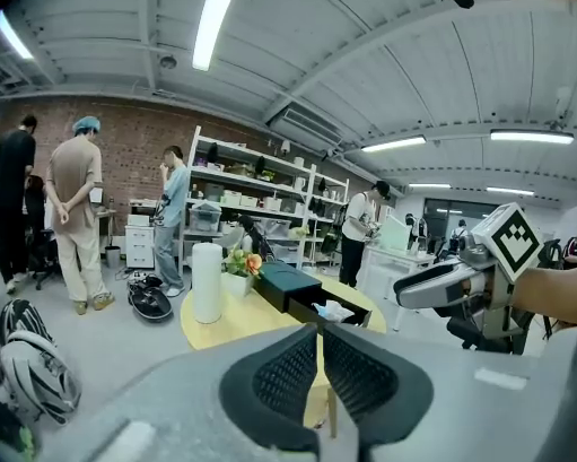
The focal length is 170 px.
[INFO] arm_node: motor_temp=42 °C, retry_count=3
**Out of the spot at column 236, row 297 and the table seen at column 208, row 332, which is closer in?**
table seen at column 208, row 332

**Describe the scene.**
A gripper with black fingers faces a round yellow table holding a white cylinder, a pot of flowers and a dark box with an open drawer. Behind it, several people stand in a large room with white shelves full of items and a brick wall. Another robot arm with a black and white square marker is on the right.

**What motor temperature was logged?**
42 °C

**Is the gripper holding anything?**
No, the gripper's black fingers appear to be empty.

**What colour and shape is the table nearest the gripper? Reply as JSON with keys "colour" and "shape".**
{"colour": "yellow", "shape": "round"}

